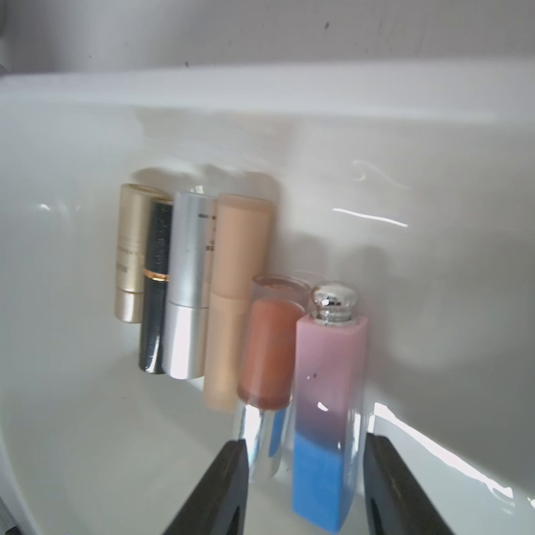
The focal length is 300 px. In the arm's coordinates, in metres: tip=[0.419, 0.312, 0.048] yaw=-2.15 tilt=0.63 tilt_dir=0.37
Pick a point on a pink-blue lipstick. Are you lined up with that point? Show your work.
Pink-blue lipstick: pixel (327, 407)
Spot straight below the gripper: (306, 442)
Gap right in the image: about 0.008 m
Gap up in the image: about 0.014 m
Image right, in the arm's axes = (cos(yaw), sin(yaw)) = (cos(-2.15), sin(-2.15)) = (-0.547, -0.837)
Image up, in the arm's axes = (-sin(yaw), cos(yaw)) = (0.837, -0.547)
Move = gap right * image right + gap up * image up = 0.008 * (-0.547, -0.837) + 0.014 * (0.837, -0.547) = (0.007, -0.014) m
Goal = tip + move = (0.419, 0.312) + (0.007, -0.014) = (0.426, 0.298) m
Length of the move = sqrt(0.007^2 + (-0.014)^2) = 0.016 m
Lined up (within 0.02 m)? 0.016 < 0.02, so yes
